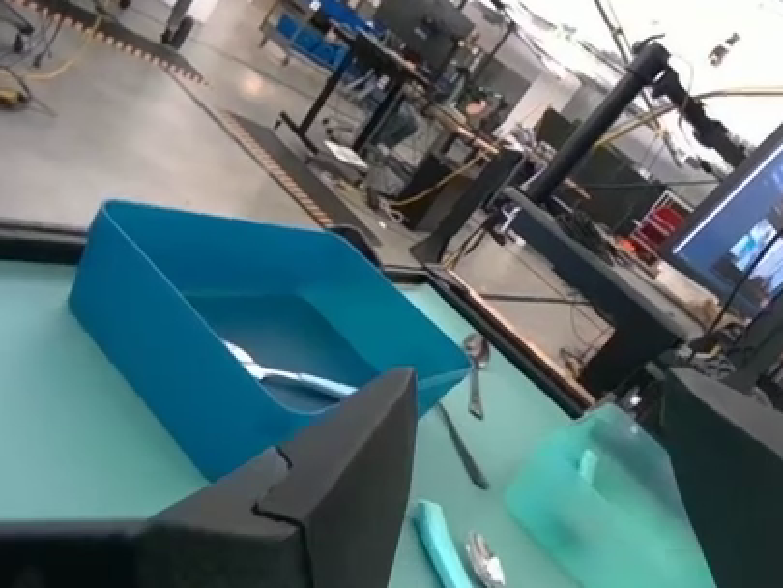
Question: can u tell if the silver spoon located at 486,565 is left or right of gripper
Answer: Left.

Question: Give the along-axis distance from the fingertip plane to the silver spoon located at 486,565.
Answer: 22.9 cm.

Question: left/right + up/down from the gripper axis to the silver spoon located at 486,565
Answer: Left 1.0 cm and down 26.1 cm.

